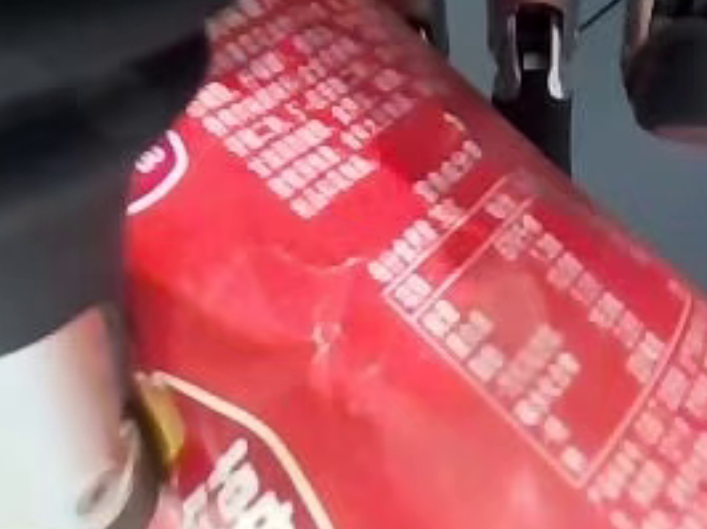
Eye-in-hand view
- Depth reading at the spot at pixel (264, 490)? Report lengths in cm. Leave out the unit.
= 9.4
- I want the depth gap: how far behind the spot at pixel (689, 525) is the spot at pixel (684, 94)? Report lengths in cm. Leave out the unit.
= 2.2
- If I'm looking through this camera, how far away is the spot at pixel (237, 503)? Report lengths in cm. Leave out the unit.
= 9.5
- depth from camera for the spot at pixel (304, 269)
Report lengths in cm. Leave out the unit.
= 9.5
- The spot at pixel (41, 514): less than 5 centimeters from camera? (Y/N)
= N
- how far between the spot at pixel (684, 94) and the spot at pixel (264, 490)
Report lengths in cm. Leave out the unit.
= 7.4
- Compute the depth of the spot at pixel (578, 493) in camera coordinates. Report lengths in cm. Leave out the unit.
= 8.8
